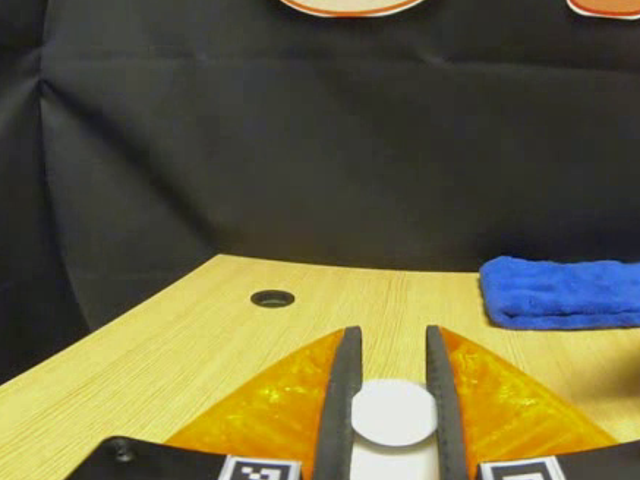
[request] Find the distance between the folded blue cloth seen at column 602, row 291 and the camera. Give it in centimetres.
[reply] 50.3 cm
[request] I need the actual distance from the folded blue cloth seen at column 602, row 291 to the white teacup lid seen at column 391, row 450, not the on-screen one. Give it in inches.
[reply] 20.4 in
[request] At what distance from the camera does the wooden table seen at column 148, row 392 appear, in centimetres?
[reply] 36.7 cm
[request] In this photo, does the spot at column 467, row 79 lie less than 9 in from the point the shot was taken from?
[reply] no
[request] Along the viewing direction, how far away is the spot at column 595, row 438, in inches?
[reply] 3.3 in
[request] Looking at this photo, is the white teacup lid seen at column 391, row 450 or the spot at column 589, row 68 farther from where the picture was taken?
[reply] the spot at column 589, row 68
